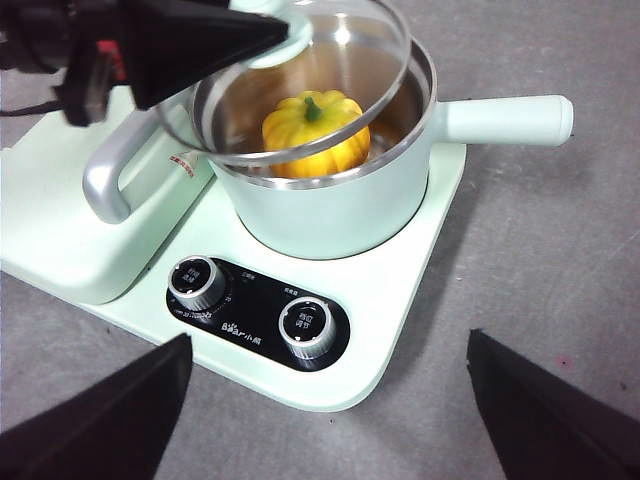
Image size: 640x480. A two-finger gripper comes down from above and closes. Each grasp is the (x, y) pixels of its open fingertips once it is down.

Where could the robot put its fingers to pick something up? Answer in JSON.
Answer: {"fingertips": [[262, 324], [358, 332]]}

